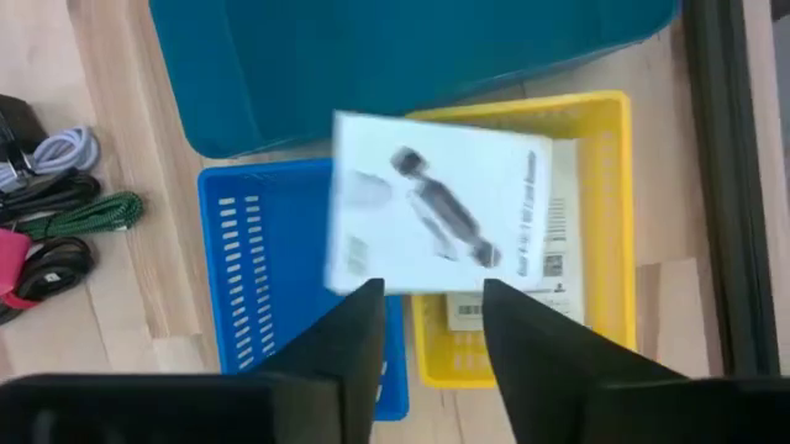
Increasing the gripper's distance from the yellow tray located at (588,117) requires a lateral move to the left.
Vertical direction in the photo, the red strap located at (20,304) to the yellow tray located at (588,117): up.
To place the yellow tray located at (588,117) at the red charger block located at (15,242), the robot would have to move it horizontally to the left in the image.
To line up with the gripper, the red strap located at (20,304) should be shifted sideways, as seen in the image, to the right.
